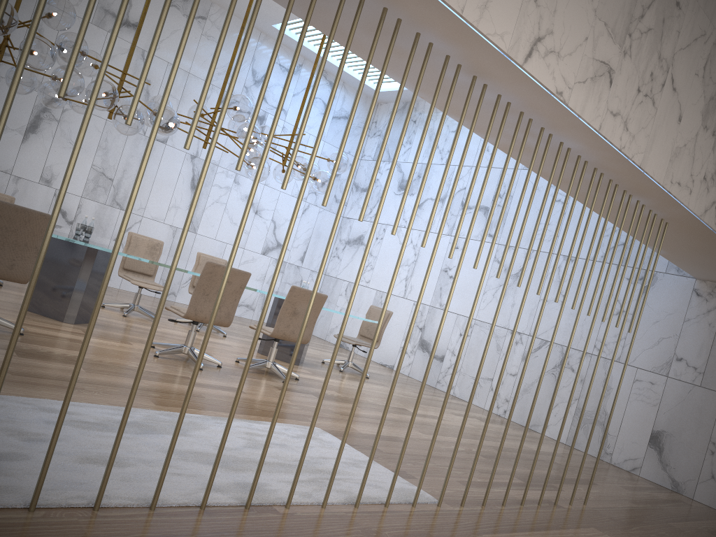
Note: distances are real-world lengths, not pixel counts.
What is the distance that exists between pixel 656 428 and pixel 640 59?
5115 millimetres

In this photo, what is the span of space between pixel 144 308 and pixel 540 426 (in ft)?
18.2

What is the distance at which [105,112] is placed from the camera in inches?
376

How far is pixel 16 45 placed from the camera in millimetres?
8640

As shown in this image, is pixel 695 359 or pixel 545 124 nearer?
pixel 545 124

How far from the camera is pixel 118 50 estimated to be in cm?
951

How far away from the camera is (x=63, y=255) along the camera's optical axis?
6.01 metres

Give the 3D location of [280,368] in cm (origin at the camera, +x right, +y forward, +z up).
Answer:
(-84, 672, -108)

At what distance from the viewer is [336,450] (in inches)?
171

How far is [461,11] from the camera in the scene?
2874mm

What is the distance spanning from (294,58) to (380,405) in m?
4.82

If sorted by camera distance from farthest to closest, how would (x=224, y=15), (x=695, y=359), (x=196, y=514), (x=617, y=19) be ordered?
(x=224, y=15), (x=695, y=359), (x=617, y=19), (x=196, y=514)

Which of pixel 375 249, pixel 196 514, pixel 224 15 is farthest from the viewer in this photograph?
pixel 375 249

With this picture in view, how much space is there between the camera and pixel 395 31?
118 inches

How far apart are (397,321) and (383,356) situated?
66cm

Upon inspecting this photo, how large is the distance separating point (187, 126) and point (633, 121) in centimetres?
802

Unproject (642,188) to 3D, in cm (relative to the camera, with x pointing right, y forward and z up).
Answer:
(214, 465, 60)

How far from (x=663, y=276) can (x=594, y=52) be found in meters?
5.11

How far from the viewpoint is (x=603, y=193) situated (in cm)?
511

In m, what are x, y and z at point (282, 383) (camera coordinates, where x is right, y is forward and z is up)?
(-0.77, 6.33, -1.17)

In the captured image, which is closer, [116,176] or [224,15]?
[116,176]

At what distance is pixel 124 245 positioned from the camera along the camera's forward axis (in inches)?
278

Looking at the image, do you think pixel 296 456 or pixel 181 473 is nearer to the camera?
pixel 181 473
